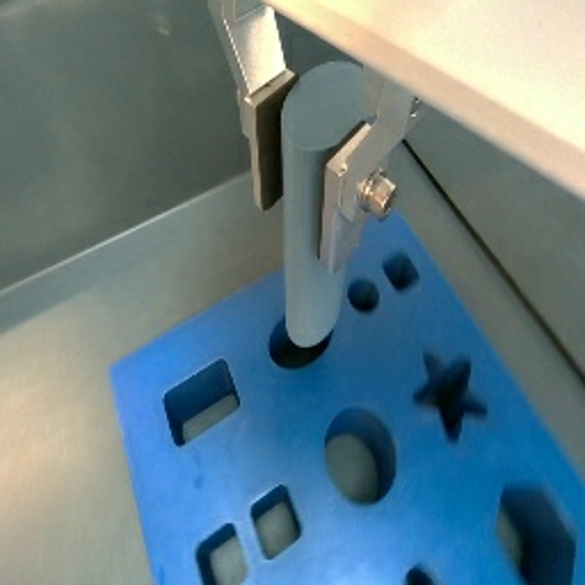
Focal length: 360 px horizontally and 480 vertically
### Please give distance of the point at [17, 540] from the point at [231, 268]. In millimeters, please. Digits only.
207

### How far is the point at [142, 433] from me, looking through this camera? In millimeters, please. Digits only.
211

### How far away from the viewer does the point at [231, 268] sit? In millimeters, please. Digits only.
318

